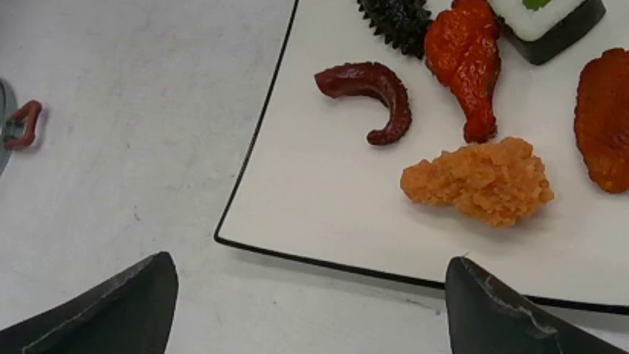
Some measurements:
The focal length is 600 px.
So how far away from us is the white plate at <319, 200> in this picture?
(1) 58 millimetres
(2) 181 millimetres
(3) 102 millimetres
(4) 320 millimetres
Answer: (4) 320 millimetres
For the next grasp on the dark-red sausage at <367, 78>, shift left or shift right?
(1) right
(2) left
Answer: (1) right
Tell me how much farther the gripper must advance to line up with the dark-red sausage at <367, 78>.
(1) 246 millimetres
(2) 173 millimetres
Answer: (2) 173 millimetres
